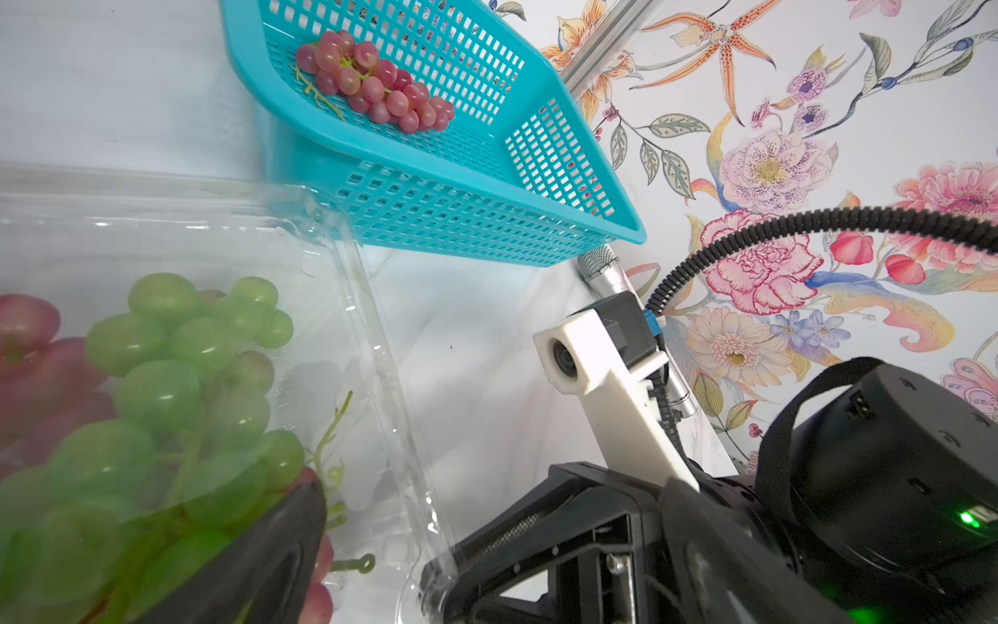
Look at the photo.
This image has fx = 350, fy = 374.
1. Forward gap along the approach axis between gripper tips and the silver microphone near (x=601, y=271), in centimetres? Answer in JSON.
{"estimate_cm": 33.4}
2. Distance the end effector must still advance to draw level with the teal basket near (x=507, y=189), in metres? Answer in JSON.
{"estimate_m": 0.144}
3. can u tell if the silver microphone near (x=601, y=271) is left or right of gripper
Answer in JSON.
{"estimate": "right"}
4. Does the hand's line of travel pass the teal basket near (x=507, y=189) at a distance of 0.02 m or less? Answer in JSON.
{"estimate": false}
